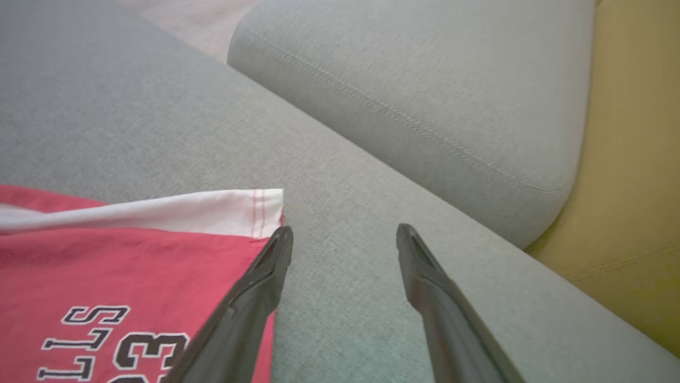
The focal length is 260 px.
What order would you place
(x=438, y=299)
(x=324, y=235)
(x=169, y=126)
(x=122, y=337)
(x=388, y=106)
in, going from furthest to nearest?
(x=388, y=106)
(x=169, y=126)
(x=324, y=235)
(x=122, y=337)
(x=438, y=299)

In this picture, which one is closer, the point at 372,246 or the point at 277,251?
the point at 277,251

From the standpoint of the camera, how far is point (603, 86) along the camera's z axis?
0.45 m

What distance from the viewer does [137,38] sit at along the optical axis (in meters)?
0.28

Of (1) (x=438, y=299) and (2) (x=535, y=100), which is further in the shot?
(2) (x=535, y=100)

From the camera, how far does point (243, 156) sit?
21.0cm

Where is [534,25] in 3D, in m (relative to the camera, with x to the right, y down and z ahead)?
(0.357, -0.345, 0.463)

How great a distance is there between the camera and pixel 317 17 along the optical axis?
37.5 cm

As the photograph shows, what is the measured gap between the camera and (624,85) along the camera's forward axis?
38.8cm

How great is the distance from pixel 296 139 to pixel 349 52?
0.20 m

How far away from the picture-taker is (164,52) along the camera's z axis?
27.1cm

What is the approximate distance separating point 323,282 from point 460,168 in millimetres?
250

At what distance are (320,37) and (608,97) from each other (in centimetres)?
47.9

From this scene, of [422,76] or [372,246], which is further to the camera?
[422,76]

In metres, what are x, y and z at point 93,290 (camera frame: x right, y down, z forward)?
(-0.119, 0.037, 0.122)

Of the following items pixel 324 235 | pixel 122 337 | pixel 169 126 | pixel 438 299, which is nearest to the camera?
pixel 438 299

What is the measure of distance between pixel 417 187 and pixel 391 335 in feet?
0.43

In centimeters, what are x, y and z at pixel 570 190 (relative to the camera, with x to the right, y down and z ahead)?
(30.6, -3.0, 33.9)

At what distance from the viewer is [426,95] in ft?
1.09

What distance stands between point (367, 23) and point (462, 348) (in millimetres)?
439

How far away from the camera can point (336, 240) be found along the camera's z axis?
185 millimetres

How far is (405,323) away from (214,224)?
130 millimetres

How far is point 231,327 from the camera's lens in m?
0.06
